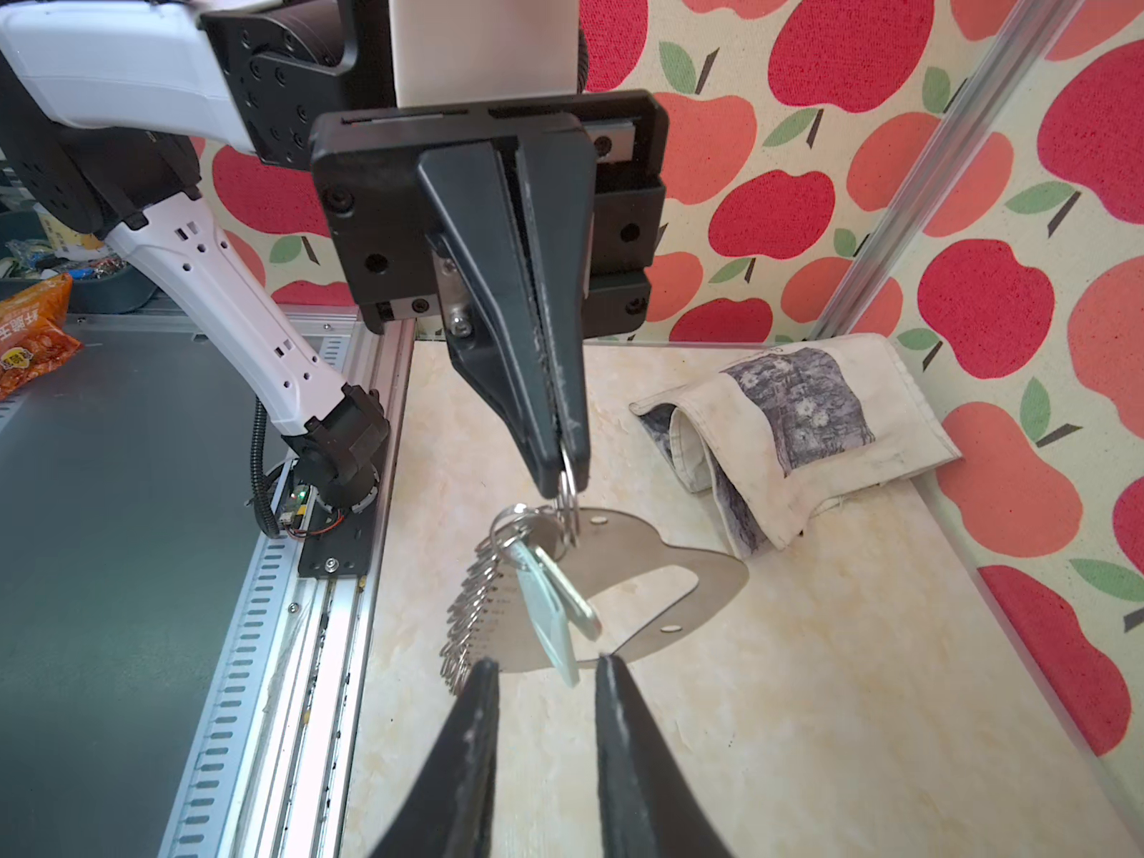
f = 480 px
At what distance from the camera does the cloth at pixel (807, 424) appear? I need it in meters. 0.623 m.
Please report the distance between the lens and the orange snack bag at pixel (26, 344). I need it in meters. 0.600 m.
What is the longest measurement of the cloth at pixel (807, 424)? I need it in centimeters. 35.1 cm.
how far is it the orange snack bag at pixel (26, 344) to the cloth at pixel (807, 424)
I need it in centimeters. 99.5 cm.
